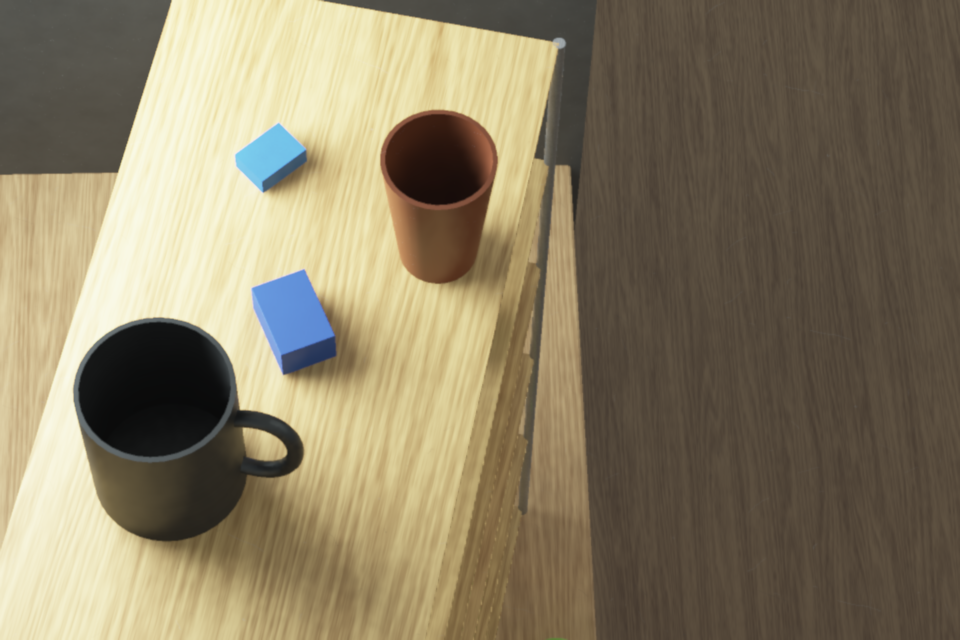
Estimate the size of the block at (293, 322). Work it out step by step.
True span ~ 5.5 cm
Opposite edges: (275, 279), (312, 364)
Apparent span = sqrt((312 - 275)**2 + (364 - 279)**2) = 93 px
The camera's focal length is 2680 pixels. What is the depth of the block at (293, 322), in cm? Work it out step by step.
Depth = focal length * true span / apparent span = 2680 * 5.5 / 93 = 158.5 cm
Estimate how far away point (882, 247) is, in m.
3.550
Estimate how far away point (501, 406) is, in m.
1.889
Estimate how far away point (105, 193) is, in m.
2.468
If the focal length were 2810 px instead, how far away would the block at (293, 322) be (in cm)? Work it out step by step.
Depth = focal length * true span / apparent span = 2810 * 5.5 / 93 = 166.2 cm
